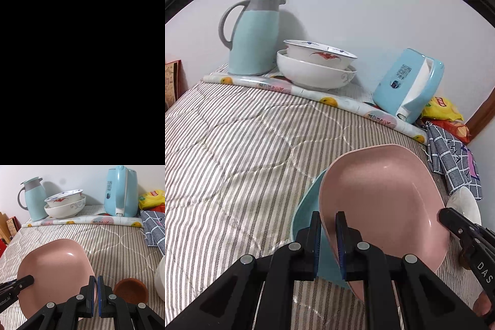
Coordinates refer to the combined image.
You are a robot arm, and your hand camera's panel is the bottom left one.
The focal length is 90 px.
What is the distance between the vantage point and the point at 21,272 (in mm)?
155

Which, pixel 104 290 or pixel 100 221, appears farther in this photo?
pixel 100 221

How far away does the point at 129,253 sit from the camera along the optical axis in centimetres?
23.2

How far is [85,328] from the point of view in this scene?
0.134m

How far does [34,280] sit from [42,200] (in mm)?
410

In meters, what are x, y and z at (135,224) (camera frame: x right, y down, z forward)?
(0.180, -0.084, 0.280)

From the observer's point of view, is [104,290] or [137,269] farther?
[137,269]

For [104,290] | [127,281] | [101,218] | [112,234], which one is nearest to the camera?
[104,290]

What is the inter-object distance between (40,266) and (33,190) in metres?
0.403

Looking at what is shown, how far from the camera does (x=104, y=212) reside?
0.397m

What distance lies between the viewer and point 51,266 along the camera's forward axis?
0.175m

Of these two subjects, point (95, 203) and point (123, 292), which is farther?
point (95, 203)

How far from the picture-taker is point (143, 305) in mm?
53

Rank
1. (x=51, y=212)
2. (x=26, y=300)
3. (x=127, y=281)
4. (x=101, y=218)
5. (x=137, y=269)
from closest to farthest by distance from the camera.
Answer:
(x=26, y=300)
(x=127, y=281)
(x=137, y=269)
(x=101, y=218)
(x=51, y=212)

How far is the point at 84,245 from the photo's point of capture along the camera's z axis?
28.1cm

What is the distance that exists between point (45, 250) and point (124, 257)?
0.190 metres

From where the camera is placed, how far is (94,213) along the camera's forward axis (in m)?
0.400

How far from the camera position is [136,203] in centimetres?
29.4

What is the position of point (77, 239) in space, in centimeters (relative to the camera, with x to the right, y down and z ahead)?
(-1.7, -2.5, 30.4)

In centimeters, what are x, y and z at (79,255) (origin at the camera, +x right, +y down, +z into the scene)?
(-0.5, 1.4, 16.5)

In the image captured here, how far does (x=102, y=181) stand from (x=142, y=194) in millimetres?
201

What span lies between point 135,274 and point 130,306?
155 millimetres

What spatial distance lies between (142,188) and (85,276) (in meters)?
0.483
